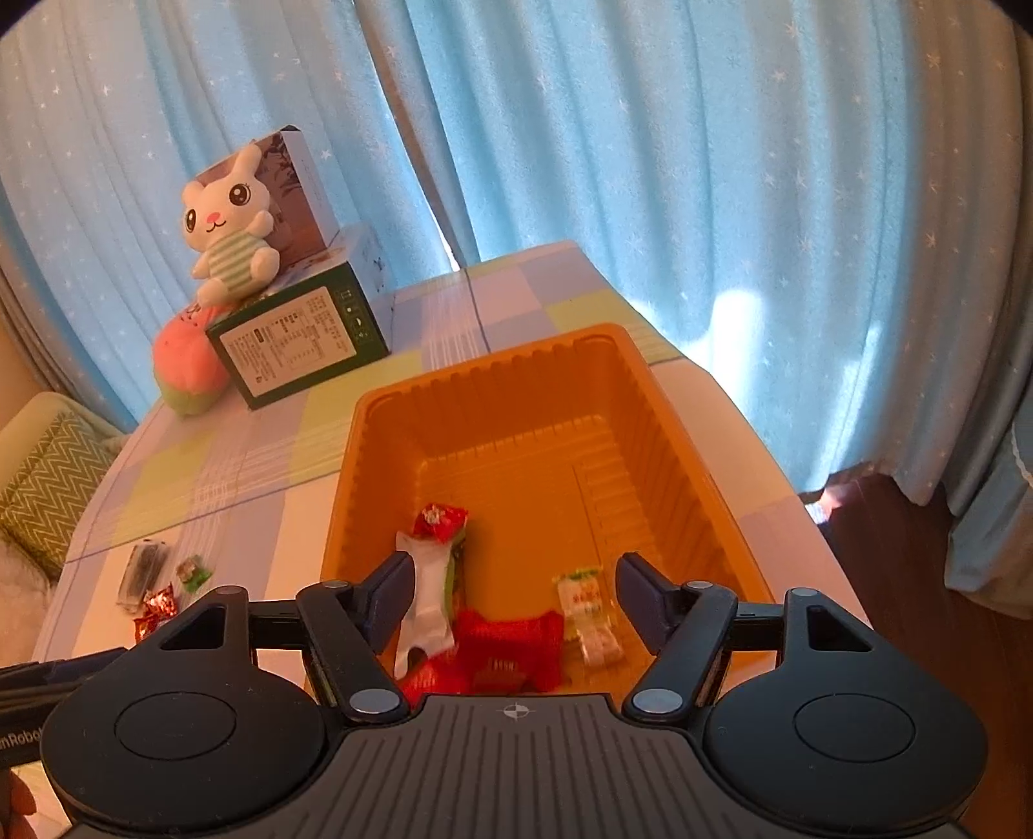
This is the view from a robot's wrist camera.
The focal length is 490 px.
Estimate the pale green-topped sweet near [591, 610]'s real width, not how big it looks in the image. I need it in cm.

2.3 cm.

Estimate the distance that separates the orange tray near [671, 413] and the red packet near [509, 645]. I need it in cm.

15.7 cm.

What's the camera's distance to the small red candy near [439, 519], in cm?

31.9 cm.

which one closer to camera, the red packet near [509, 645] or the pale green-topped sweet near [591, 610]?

The red packet.

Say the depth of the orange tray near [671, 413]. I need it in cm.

27.0 cm.

